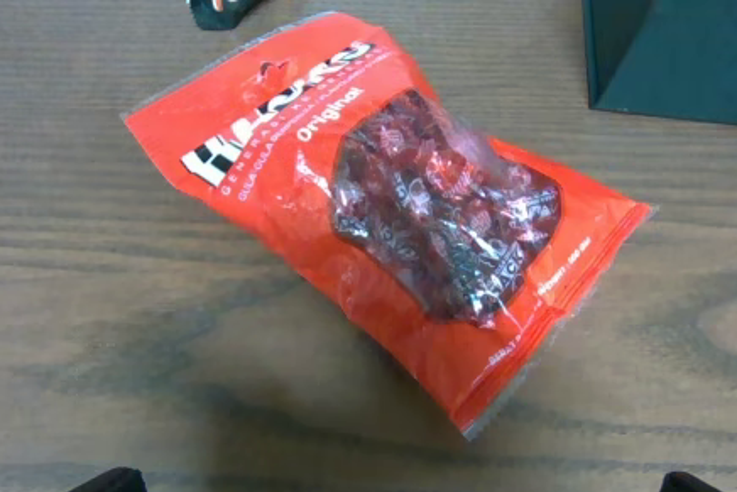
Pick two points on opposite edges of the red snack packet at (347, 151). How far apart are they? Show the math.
Real size ≈ 16.1 cm
Opposite edges: (229, 56), (557, 320)
Size in pixels = √((557 − 229)² + (320 − 56)²) = 421 px
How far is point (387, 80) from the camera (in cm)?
19.6
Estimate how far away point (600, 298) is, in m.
0.216
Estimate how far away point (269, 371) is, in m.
0.197
